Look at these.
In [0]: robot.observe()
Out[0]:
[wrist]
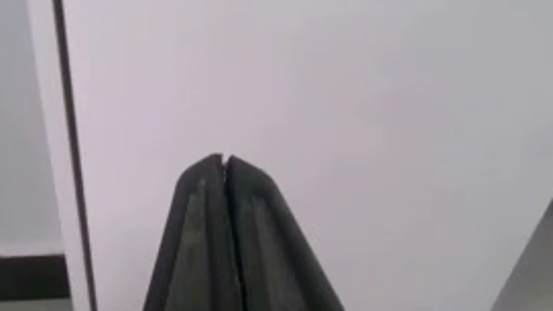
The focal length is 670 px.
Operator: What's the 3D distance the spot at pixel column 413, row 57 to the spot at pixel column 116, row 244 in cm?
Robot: 16.2 cm.
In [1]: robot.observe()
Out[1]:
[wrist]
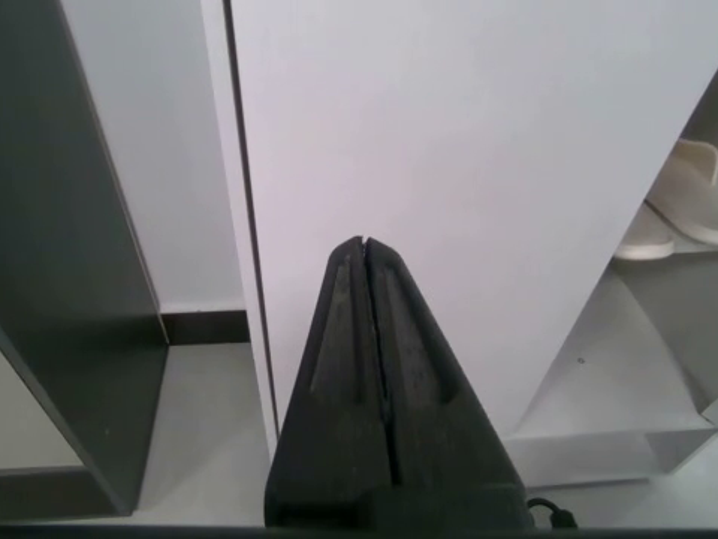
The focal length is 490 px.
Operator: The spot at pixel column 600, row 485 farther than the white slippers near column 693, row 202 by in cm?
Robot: 18.2 cm.
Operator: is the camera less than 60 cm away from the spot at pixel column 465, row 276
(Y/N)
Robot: Y.
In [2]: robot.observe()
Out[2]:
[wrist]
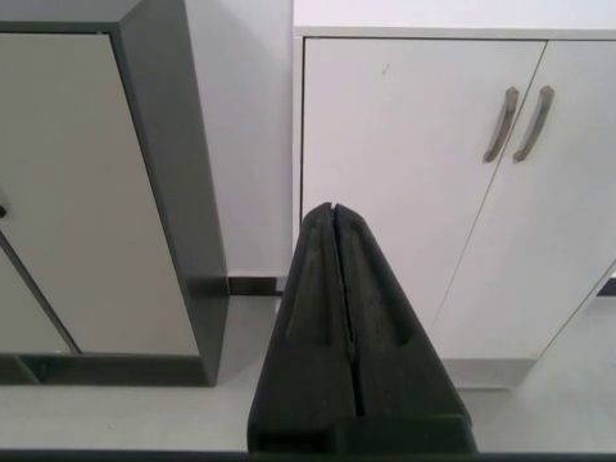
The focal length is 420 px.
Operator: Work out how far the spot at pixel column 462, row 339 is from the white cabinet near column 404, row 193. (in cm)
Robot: 40.1 cm.
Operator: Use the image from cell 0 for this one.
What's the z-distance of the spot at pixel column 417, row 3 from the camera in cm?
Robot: 27.3 cm.
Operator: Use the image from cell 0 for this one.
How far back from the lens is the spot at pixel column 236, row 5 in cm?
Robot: 25.6 cm.
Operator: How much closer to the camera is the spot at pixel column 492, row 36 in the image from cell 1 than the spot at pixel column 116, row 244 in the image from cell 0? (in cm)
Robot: 9.7 cm.
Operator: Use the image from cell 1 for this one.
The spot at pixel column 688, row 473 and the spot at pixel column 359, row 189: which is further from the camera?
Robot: The spot at pixel column 688, row 473.
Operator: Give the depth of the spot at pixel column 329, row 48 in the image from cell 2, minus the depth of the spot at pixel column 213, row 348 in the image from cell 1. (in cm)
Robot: -34.5 cm.
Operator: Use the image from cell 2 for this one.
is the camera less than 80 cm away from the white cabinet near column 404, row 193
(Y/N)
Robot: Y.
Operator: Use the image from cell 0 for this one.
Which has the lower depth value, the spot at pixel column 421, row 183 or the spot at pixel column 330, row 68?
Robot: The spot at pixel column 330, row 68.
